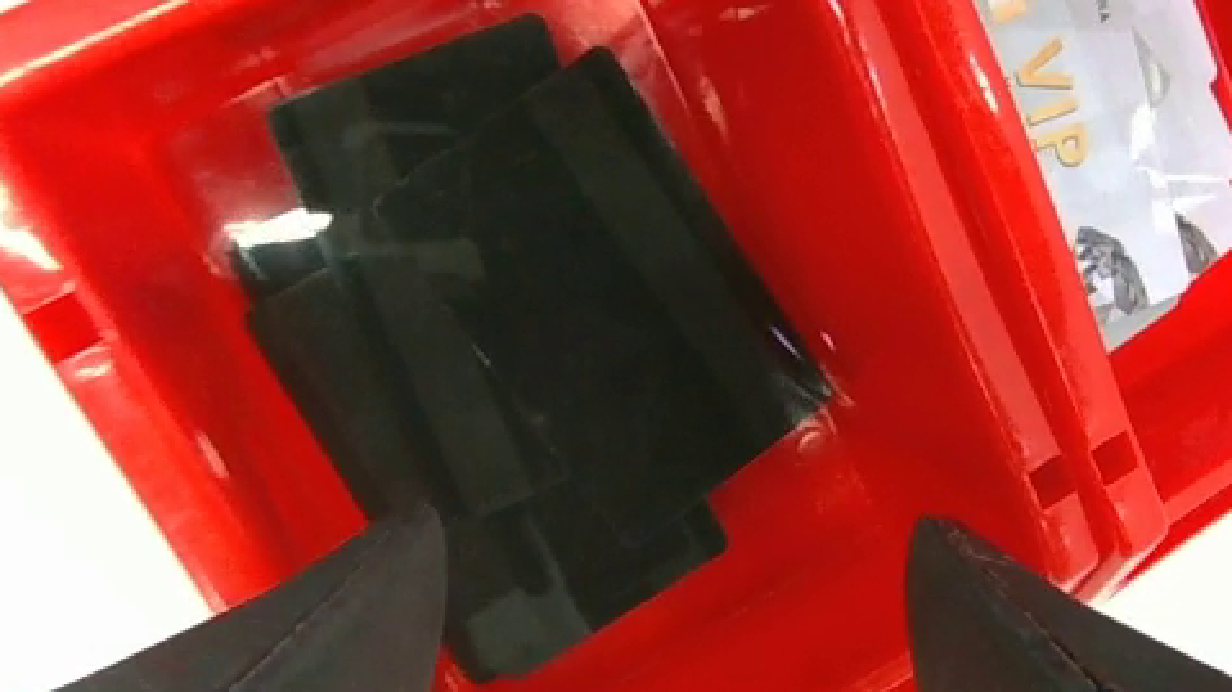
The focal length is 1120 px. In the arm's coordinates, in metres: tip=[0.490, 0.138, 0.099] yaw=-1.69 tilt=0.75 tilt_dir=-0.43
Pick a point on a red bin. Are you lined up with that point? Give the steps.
Red bin: at (898, 371)
Spot straight below the gripper: (575, 428)
Gap right in the image ≈ 0.052 m
Gap up in the image ≈ 0.013 m
Image right, in the arm's axes = (cos(yaw), sin(yaw)) = (cos(-1.69), sin(-1.69)) = (-0.119, -0.993)
Image up, in the arm's axes = (-sin(yaw), cos(yaw)) = (0.993, -0.119)
Move = gap right × image right + gap up × image up = 0.052 × (-0.119, -0.993) + 0.013 × (0.993, -0.119) = (0.007, -0.053) m
New position = tip + move = (0.490, 0.138) + (0.007, -0.053) = (0.497, 0.085) m
Distance to move = √(0.007² + (-0.053)²) = 0.053 m
Lined up (within 0.02 m)? 0.053 ≥ 0.02, so no
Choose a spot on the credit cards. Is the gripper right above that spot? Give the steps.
Credit cards: at (525, 333)
Spot straight below the gripper: (575, 428)
Gap right in the image ≈ -0.009 m
Gap up in the image ≈ 0.019 m
Image right, in the arm's axes = (cos(yaw), sin(yaw)) = (cos(-1.69), sin(-1.69)) = (-0.119, -0.993)
Image up, in the arm's axes = (-sin(yaw), cos(yaw)) = (0.993, -0.119)
Move = gap right × image right + gap up × image up = -0.009 × (-0.119, -0.993) + 0.019 × (0.993, -0.119) = (0.020, 0.007) m
New position = tip + move = (0.490, 0.138) + (0.020, 0.007) = (0.510, 0.145) m
Distance to move = √(0.020² + 0.007²) = 0.021 m
Lined up (within 0.02 m)? 0.021 ≥ 0.02, so no
